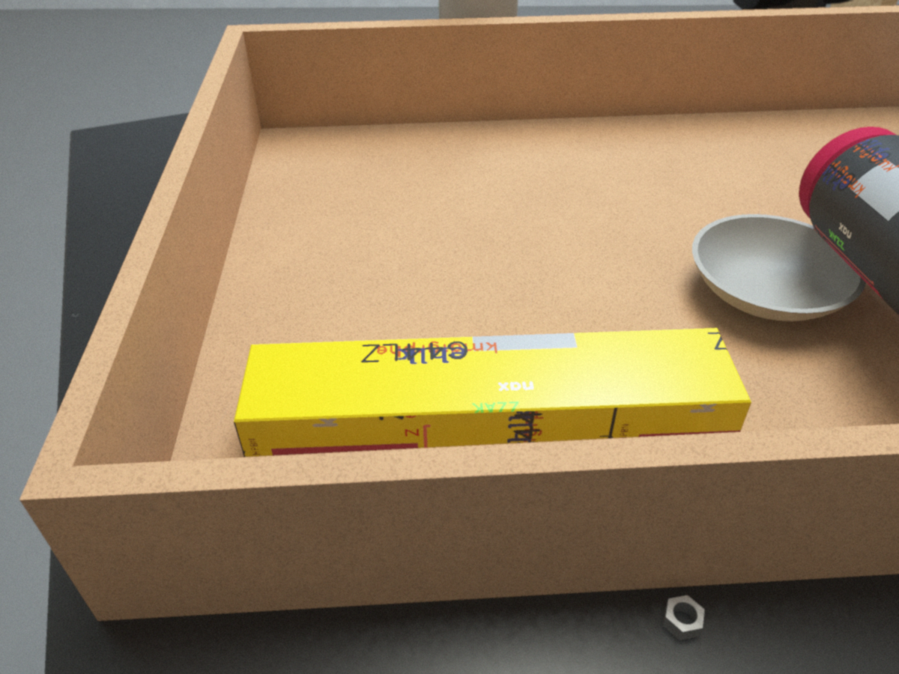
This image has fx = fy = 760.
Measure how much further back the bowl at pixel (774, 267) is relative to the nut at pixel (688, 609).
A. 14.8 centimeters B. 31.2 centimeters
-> A. 14.8 centimeters
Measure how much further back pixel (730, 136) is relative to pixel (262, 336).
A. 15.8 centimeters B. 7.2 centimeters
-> A. 15.8 centimeters
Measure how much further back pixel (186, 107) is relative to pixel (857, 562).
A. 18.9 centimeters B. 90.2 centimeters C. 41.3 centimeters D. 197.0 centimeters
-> D. 197.0 centimeters
